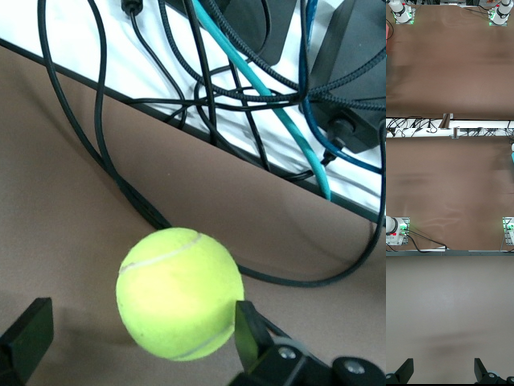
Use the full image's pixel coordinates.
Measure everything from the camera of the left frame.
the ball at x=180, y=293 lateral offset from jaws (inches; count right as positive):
0.7
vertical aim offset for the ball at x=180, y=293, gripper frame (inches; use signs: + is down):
-0.6
